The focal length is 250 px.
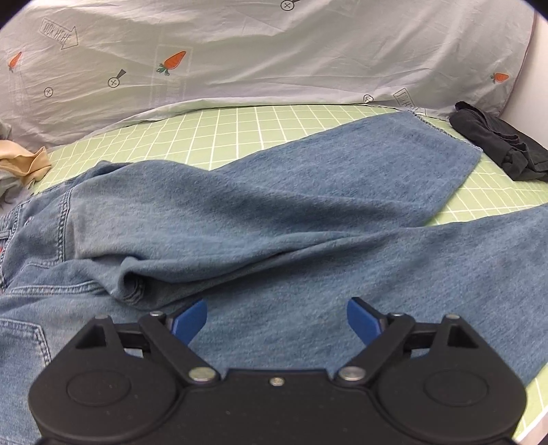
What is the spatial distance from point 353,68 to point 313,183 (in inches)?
15.03

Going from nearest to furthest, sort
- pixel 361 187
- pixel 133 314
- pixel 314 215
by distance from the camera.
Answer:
pixel 133 314 < pixel 314 215 < pixel 361 187

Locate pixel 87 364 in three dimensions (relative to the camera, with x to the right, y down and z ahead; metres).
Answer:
(-0.052, 0.034, 0.049)

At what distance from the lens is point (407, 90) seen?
475mm

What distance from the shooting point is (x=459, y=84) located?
44.2cm

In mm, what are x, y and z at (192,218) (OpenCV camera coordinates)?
(-81, -20, 229)

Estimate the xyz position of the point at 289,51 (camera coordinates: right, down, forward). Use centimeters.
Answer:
(2.0, -39.3, 42.6)

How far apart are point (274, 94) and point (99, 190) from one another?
1.348ft

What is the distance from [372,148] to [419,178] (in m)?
0.087

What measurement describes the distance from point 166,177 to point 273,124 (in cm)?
24.8

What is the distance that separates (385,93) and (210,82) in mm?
396

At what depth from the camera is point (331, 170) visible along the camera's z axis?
306mm

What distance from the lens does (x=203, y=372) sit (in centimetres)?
5.7

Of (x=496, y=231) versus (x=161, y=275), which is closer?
(x=161, y=275)

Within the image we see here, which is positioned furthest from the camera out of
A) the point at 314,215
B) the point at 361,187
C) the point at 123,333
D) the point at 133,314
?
the point at 361,187

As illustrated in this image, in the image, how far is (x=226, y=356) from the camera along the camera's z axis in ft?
0.495

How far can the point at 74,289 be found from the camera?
0.167 m

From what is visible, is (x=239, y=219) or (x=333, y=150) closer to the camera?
(x=239, y=219)

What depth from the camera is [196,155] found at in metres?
0.348

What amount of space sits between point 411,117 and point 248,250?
499 millimetres

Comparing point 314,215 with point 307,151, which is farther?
point 307,151

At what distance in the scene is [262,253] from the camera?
18.6cm

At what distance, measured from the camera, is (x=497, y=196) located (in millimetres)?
308
